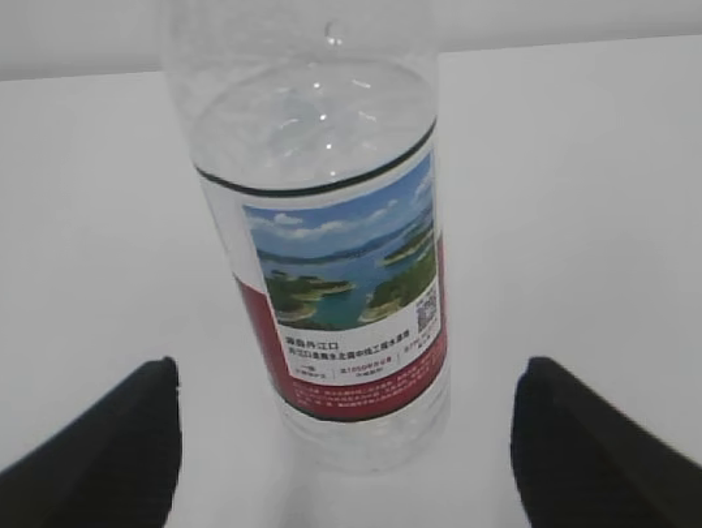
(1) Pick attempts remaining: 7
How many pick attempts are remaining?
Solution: 7 attempts
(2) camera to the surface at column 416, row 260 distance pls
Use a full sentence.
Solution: Judging by eye, the surface at column 416, row 260 is 167 mm from the camera.
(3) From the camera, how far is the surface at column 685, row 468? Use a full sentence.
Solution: The depth of the surface at column 685, row 468 is 82 mm.
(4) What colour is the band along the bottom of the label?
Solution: Red
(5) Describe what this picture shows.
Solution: A clear plastic bottle with a printed label stands on a white surface, with two dark gripper fingers at the bottom corners of the view.
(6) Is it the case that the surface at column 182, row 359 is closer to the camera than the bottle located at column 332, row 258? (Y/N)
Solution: N
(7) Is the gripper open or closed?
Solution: Open
